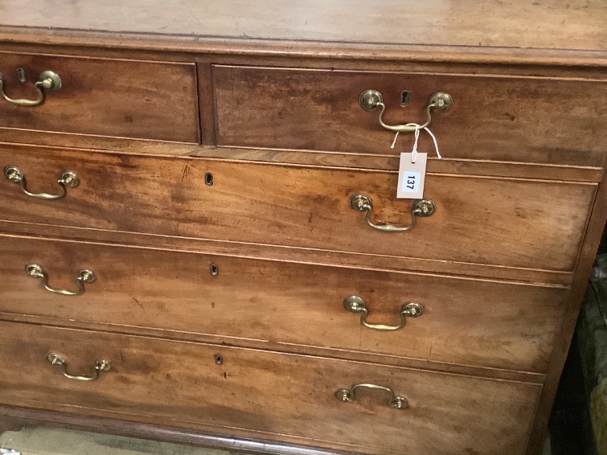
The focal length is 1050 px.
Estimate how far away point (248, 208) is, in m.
1.495
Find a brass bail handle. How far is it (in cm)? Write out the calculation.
Position in the image: (431, 108)
Edge pixels: (360, 106), (449, 110)
Apparent size = √((449 − 360)² + (110 − 106)²) = 89 px
True size ≈ 11.4 cm
Depth = focal length × true size ÷ apparent size = 1050 × 11.4 ÷ 89 = 134.5 cm
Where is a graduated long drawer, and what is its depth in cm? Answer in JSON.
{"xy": [244, 202], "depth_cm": 149.1}
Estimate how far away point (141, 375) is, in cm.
172.7
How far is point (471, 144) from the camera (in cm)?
137.9
